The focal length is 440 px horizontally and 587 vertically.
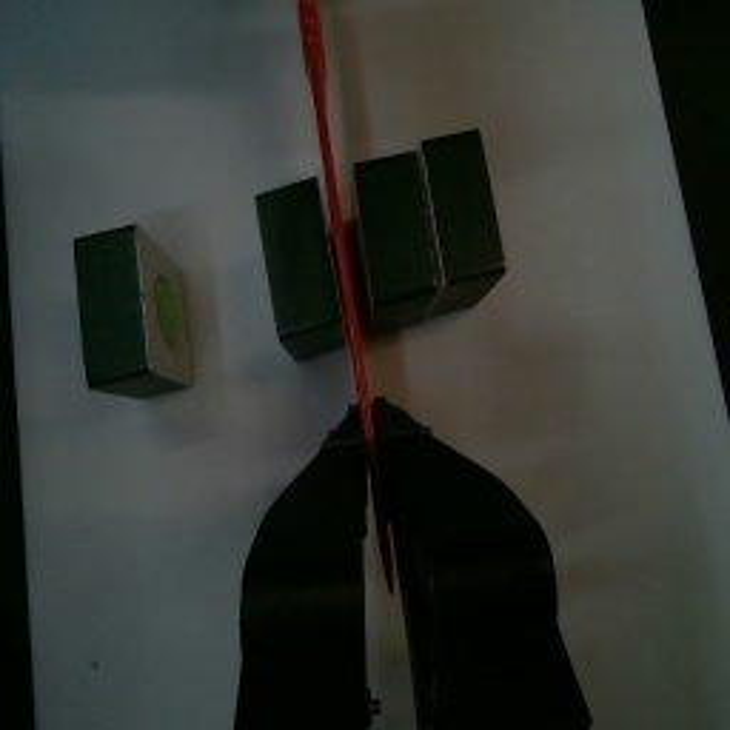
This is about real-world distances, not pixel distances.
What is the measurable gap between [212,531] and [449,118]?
0.138 metres

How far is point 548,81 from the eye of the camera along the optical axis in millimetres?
163

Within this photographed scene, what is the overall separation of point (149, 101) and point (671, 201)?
0.194 m

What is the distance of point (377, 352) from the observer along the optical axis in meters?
0.152

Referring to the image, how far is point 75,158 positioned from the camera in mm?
162

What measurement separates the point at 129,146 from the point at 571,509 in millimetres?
185

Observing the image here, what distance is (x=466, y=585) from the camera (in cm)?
7.2

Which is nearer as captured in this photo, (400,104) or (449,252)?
(449,252)

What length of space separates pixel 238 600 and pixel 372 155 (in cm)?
12.5

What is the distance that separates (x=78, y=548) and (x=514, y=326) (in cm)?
15.9

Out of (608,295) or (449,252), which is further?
(608,295)

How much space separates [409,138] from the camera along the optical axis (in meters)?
0.161

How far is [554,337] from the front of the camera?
15.2cm

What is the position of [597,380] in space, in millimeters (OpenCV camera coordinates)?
(79, 4, 150)

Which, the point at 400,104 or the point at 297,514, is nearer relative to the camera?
the point at 297,514

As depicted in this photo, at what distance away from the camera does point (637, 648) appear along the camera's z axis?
140mm

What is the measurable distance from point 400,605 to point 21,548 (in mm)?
128

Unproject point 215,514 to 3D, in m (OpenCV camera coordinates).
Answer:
(-0.051, 0.037, 0.147)

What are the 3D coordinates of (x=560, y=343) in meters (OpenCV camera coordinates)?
(0.067, -0.006, 0.152)

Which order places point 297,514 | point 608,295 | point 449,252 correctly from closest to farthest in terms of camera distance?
point 297,514, point 449,252, point 608,295

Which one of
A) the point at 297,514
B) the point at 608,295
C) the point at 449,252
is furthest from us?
the point at 608,295

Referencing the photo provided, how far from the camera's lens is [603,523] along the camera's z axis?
145 mm

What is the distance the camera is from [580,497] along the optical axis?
14.6 centimetres
